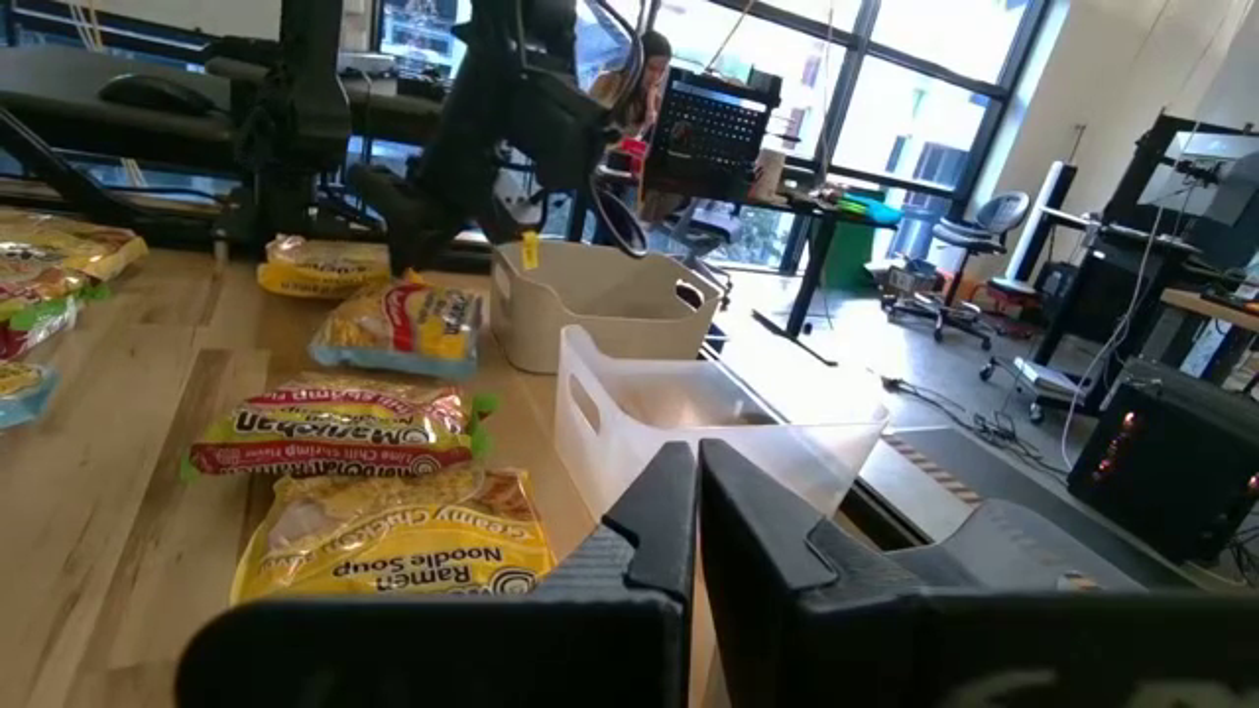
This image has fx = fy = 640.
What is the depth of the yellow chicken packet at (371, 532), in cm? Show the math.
Actual size ≈ 12.7 cm
Endpoints: (252, 537), (541, 527)
Size in pixels = √((541 - 252)² + (537 - 527)²) = 289 px
Depth = focal length × actual size / size in pixels = 640 × 12.7 / 289 = 28.1 cm
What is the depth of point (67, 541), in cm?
28.0
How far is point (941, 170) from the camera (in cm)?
447.6
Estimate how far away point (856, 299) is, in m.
4.833
